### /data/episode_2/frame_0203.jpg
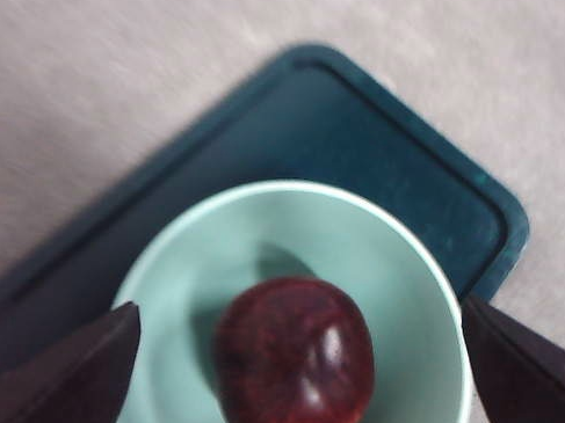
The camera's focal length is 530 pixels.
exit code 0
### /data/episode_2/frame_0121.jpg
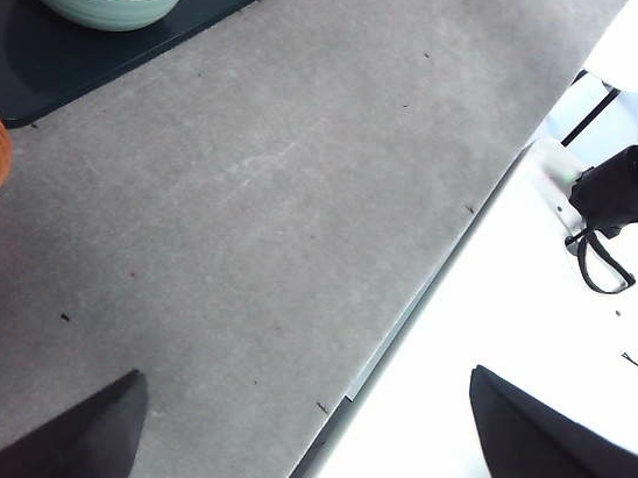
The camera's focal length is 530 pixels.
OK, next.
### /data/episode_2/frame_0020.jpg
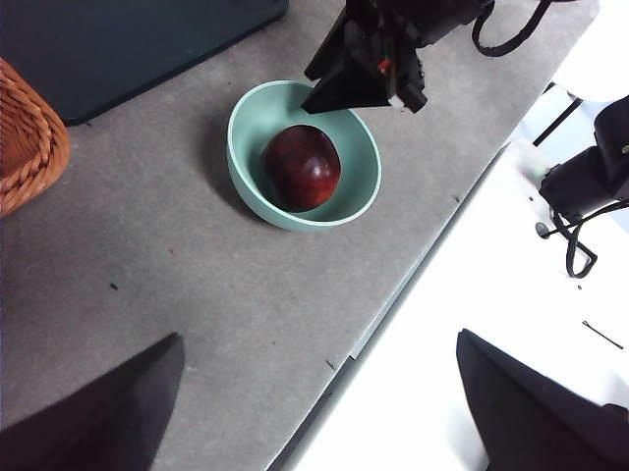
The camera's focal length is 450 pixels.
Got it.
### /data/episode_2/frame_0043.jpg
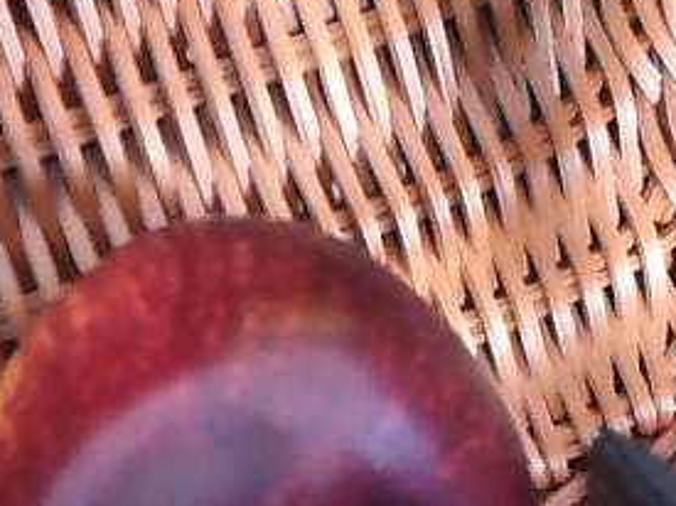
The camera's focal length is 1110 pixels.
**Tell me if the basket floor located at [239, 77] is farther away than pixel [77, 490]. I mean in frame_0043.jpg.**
yes

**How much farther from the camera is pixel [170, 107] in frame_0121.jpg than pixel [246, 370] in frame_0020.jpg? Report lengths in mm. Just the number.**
64

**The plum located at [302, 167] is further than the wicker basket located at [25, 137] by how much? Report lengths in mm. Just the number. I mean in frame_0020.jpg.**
64

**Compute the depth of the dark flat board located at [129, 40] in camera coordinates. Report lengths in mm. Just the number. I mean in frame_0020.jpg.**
357

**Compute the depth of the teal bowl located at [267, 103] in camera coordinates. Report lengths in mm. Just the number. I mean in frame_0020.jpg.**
346

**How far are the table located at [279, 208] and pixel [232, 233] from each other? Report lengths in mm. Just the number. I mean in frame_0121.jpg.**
42

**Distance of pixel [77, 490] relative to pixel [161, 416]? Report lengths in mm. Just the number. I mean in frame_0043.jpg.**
10

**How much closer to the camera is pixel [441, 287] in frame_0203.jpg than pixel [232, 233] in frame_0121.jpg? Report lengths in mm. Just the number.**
152

